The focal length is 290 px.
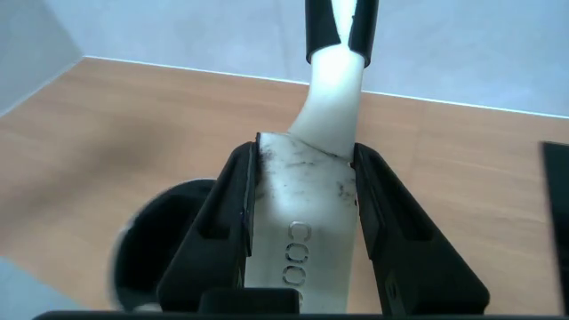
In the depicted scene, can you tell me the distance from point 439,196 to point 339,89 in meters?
0.46

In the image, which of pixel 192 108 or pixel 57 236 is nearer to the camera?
pixel 57 236

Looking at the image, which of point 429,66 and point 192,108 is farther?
point 192,108

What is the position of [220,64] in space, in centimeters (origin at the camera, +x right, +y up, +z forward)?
(-17.4, 25.7, 79.5)

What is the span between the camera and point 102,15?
0.84 m

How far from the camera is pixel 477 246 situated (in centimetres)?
43.6

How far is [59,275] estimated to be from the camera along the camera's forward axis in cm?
51.4

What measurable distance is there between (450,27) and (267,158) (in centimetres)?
53.8

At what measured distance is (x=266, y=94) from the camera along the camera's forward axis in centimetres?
76.8

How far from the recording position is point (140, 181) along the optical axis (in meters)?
0.64

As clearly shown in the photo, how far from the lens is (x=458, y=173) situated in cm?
52.9

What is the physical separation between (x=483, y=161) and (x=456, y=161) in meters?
0.05

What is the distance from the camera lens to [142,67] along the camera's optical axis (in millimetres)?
945

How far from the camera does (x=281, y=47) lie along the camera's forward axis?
67.8 cm

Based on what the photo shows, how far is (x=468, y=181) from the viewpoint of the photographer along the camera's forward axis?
20.26 inches

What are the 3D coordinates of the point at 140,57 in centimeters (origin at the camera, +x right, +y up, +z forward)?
(-44.8, 31.8, 91.1)

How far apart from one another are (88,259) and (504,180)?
0.75 metres

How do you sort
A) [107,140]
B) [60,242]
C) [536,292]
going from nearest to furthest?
[536,292] → [60,242] → [107,140]

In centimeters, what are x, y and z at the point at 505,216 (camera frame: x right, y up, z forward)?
(35.4, -9.3, 46.2)

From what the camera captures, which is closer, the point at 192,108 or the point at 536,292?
the point at 536,292

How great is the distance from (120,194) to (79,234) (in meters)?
0.10

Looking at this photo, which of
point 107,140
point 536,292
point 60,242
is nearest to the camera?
point 536,292

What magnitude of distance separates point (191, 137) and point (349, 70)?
25.02 inches
